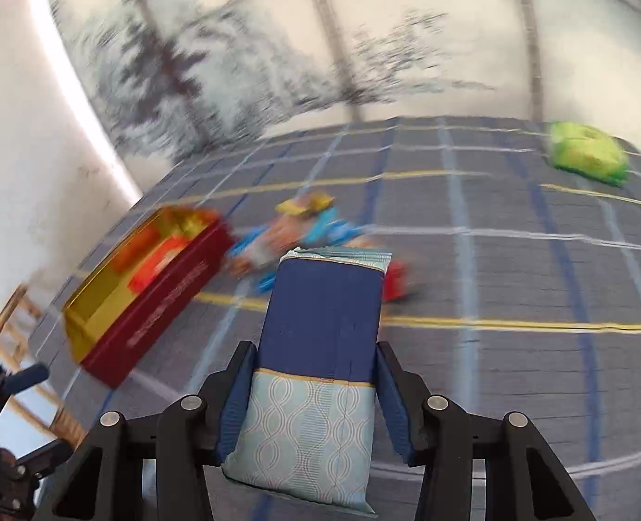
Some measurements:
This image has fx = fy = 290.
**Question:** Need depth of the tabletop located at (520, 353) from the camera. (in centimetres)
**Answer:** Looks like 15.3 centimetres.

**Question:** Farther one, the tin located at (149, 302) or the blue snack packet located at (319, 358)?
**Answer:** The tin is the farther one.

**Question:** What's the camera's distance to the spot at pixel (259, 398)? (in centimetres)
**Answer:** Depth: 9.5 centimetres.

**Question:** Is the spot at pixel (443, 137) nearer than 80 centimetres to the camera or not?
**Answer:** Yes.

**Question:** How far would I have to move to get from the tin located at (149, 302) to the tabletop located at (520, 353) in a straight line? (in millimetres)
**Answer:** Straight line: 319 millimetres.

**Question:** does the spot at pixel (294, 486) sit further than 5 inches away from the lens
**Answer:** No.

